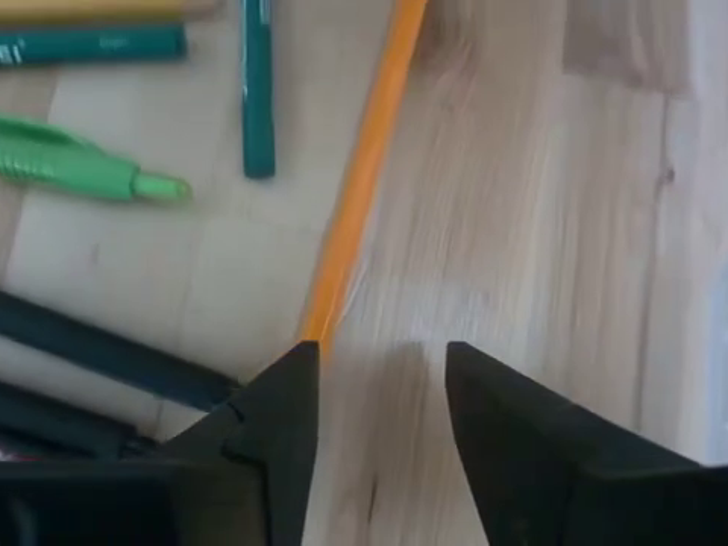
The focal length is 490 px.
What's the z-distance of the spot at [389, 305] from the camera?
~12.4 cm
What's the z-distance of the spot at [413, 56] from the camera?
~13.4 cm
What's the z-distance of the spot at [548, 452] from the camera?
~6.6 cm
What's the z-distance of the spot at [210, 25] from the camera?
~12.6 cm
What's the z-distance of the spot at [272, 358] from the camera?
~11.8 cm
